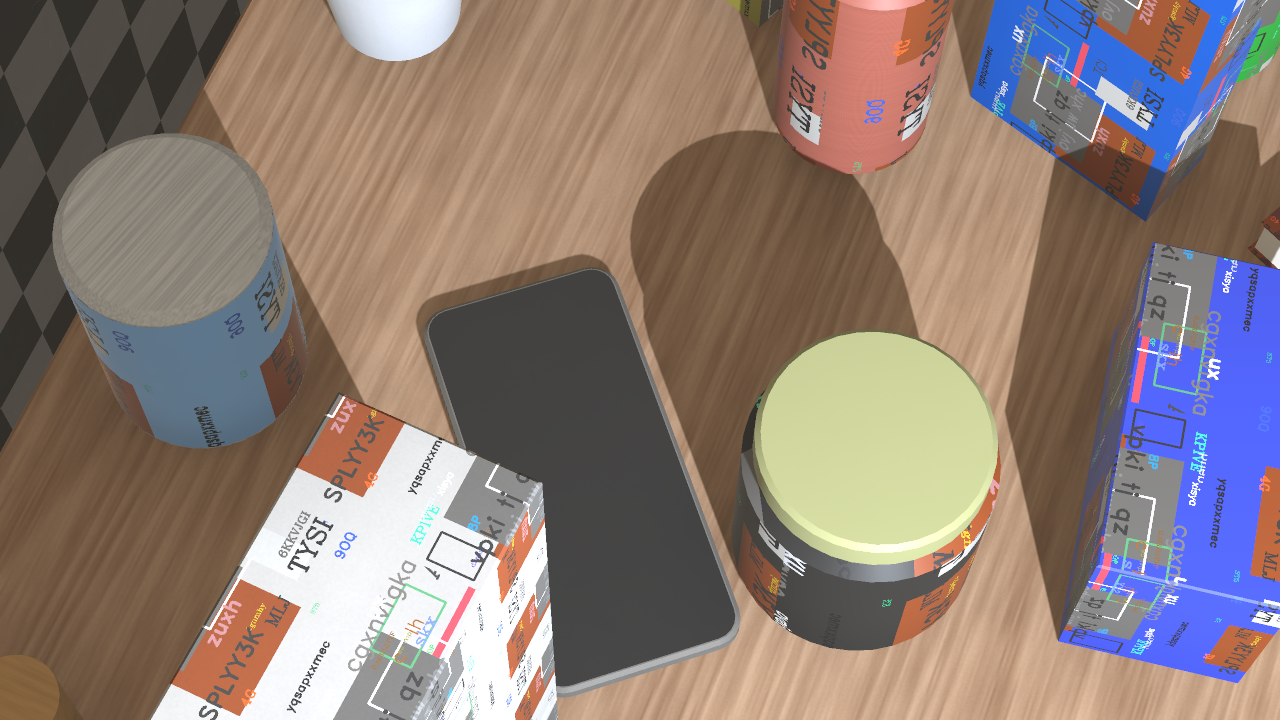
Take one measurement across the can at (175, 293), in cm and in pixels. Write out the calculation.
Real size ~ 7.1 cm
Opposite edges: (83, 324), (284, 257)
Size in the image = sqrt((284 - 83)**2 + (324 - 257)**2) = 212 px
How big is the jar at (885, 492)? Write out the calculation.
Real size ~ 8.5 cm
Opposite edges: (738, 474), (993, 506)
Size in the image = sqrt((993 - 738)**2 + (506 - 474)**2) = 257 px
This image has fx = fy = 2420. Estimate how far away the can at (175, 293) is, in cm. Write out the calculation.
Distance from the camera = focal length * real size / size in the image = 2420 * 7.1 / 212 = 81.0 cm
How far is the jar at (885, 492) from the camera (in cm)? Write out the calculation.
Distance from the camera = focal length * real size / size in the image = 2420 * 8.5 / 257 = 80.0 cm
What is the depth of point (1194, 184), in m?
0.950
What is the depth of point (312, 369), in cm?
91.1
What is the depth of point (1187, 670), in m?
0.862
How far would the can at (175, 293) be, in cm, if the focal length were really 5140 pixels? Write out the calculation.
Distance from the camera = focal length * real size / size in the image = 5140 * 7.1 / 212 = 172.1 cm
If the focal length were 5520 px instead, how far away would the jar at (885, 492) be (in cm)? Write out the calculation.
Distance from the camera = focal length * real size / size in the image = 5520 * 8.5 / 257 = 182.6 cm
